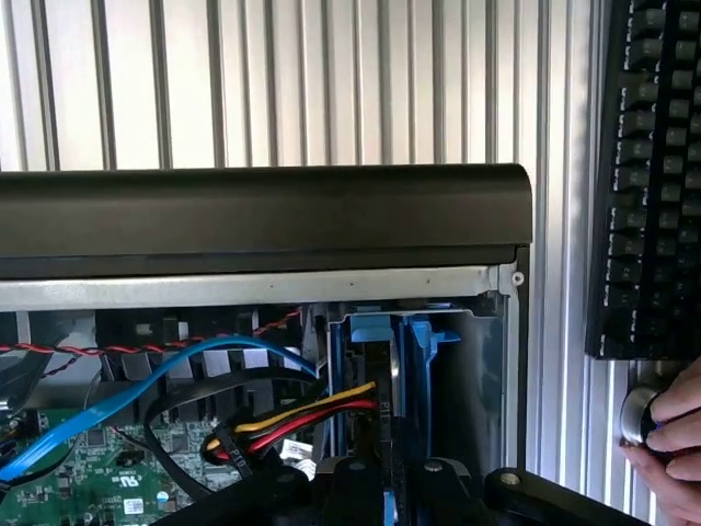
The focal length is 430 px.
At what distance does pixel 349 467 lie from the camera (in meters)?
0.103

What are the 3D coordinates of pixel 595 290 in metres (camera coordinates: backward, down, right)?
(-0.325, 0.017, 0.186)

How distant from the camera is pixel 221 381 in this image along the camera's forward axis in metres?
0.196

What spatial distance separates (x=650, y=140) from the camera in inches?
11.66

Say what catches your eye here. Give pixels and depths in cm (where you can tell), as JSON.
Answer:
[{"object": "round silver knob", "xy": [640, 413], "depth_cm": 33.5}, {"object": "black keyboard", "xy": [646, 174], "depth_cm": 29.7}, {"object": "disk", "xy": [375, 364], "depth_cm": 17.4}, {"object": "flat blue cable", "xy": [115, 402]}]

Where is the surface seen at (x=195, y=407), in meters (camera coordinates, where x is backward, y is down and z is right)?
(-0.229, 0.074, -0.082)

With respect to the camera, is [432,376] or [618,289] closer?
[432,376]

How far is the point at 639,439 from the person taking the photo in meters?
0.337

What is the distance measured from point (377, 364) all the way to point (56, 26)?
1.060 feet

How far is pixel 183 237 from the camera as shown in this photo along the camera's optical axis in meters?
0.148

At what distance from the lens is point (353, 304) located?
0.178 metres

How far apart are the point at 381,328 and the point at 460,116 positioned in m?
0.218

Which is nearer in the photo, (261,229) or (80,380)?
(261,229)

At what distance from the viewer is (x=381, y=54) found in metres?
0.313

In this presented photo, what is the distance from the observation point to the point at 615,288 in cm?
31.2

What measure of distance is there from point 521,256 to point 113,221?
14.5cm

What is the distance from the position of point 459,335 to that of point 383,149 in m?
0.166
